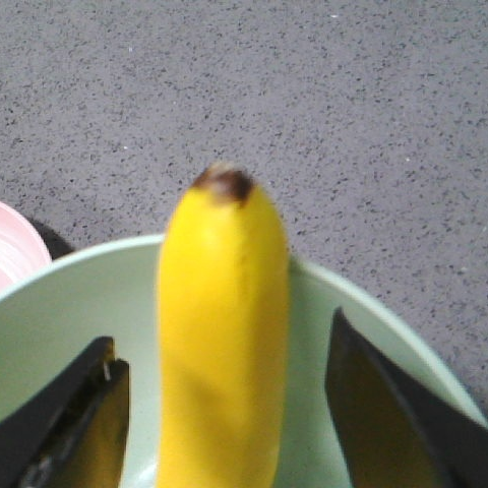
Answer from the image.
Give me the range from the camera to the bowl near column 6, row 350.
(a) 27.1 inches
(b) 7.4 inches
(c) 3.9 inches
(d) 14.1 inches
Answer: b
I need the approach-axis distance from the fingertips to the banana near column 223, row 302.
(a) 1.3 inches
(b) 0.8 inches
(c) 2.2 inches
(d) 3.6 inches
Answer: b
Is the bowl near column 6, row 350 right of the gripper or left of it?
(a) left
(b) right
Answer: a
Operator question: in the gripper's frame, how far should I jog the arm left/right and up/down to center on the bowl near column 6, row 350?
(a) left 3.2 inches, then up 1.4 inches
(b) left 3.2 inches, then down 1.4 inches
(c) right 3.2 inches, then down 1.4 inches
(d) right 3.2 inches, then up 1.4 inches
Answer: b
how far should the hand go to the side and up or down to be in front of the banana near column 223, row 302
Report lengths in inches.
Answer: Left 0.0 inches, then up 0.3 inches
